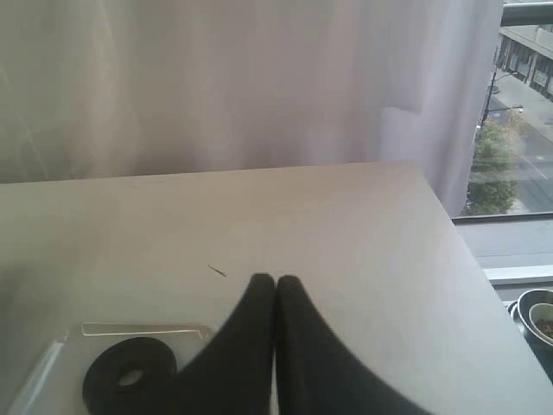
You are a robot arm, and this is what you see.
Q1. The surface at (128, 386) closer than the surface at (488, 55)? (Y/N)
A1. Y

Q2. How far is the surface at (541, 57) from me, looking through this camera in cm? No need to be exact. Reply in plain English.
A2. From the lens, the surface at (541, 57) is about 182cm away.

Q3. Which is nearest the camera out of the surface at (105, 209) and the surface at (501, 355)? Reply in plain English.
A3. Between the surface at (105, 209) and the surface at (501, 355), the one that comes first in depth is the surface at (501, 355).

